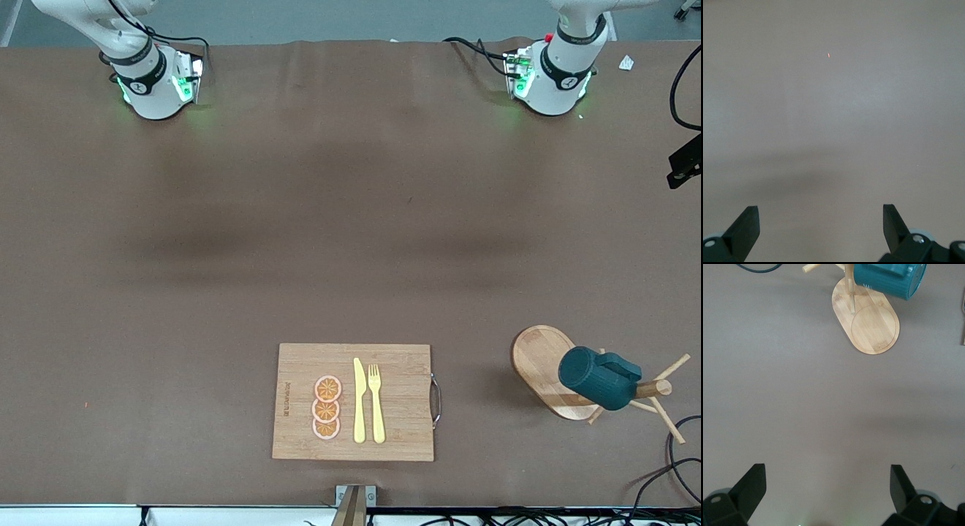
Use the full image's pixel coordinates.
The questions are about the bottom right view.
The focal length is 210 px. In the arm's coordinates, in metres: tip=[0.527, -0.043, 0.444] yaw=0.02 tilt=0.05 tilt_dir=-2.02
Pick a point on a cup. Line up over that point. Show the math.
Cup: at (891, 279)
Going straight down, the gripper lands at: (841, 398)
Offset right in the picture ≈ 0.088 m
Offset up in the picture ≈ 0.218 m
Picture right, in the arm's axes = (cos(yaw), sin(yaw)) = (cos(0.02), sin(0.02)) = (1.000, 0.020)
Picture up, in the arm's axes = (-sin(yaw), cos(yaw)) = (-0.020, 1.000)
Move = offset right × picture right + offset up × picture up = 0.088 × (1.000, 0.020) + 0.218 × (-0.020, 1.000) = (0.084, 0.220) m
Goal = tip + move = (0.527, -0.043) + (0.084, 0.220) = (0.611, 0.177) m
Length of the move = √(0.084² + 0.220²) = 0.235 m
Lined up already (within 0.02 m)? 0.235 ≥ 0.02, so no
